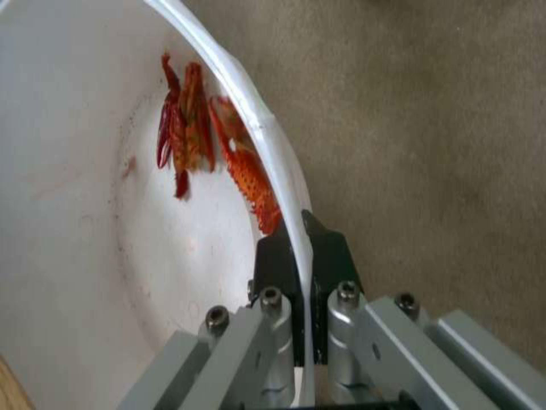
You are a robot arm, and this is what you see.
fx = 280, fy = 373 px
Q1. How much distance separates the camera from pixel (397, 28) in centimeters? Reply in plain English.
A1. I'd estimate 64.4 cm.

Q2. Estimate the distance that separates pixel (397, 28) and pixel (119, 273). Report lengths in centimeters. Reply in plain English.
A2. The distance is about 68.9 cm.

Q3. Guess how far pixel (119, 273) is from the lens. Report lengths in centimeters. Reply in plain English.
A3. 22.8 cm.

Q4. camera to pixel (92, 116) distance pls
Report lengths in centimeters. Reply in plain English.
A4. Pixel (92, 116) sits about 20.3 cm away.

